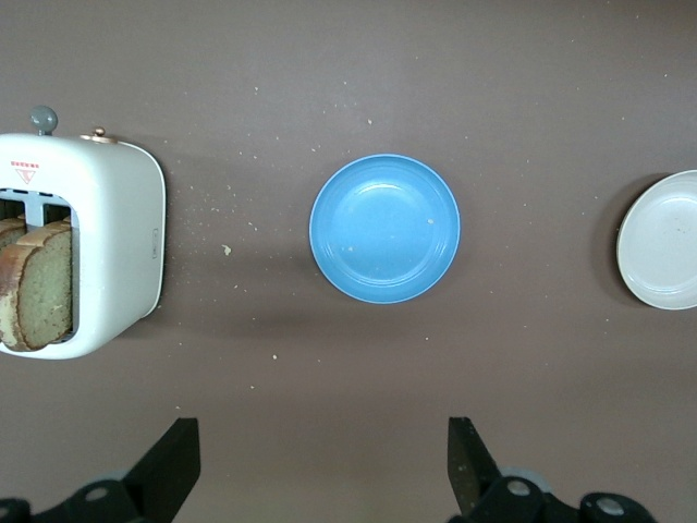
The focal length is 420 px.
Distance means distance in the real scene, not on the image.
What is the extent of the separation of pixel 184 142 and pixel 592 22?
21.40 inches

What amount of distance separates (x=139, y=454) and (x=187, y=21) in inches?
23.89

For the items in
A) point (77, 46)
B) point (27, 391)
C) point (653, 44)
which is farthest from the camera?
point (27, 391)

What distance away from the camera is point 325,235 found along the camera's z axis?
1.853ft

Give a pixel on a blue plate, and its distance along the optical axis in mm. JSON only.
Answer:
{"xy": [383, 228], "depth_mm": 572}

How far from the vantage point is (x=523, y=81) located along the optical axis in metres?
0.545

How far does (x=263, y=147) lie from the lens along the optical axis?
1.788 feet

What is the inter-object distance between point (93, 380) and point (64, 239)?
30.3 centimetres

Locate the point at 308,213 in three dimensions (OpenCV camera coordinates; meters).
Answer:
(-0.058, -0.071, 0.567)

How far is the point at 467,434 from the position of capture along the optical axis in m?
0.132

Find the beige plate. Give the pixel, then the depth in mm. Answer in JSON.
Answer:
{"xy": [661, 241], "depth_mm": 596}

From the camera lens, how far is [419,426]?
64.8cm

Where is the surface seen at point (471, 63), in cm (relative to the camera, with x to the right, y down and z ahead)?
(15.2, -25.9, 53.7)

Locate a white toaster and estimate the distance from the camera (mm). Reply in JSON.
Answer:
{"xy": [114, 241], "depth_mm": 426}

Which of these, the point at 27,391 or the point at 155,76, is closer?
the point at 155,76

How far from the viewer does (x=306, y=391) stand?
0.625m

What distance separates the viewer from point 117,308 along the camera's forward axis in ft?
1.475

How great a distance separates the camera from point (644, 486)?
0.696 metres

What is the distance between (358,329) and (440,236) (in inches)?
6.87

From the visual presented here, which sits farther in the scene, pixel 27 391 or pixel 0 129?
pixel 27 391
